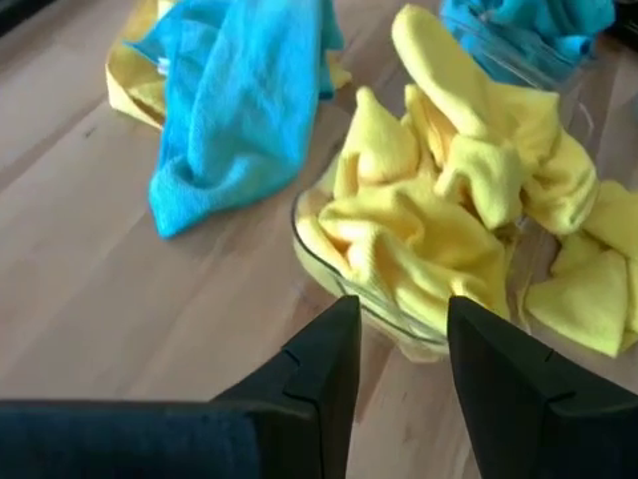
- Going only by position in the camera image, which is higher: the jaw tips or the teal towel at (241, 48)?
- The teal towel at (241, 48).
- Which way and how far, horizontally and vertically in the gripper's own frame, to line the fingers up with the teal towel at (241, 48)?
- 11.9 cm to the left; 8.6 cm up.
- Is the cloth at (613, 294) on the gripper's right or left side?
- Right.
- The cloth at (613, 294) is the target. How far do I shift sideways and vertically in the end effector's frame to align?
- 21.5 cm to the right; 12.5 cm down.
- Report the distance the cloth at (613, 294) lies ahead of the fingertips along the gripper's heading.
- Roughly 26.3 cm.
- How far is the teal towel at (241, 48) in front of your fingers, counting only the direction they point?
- Roughly 29.6 cm.
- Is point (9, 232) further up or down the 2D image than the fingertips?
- Up.
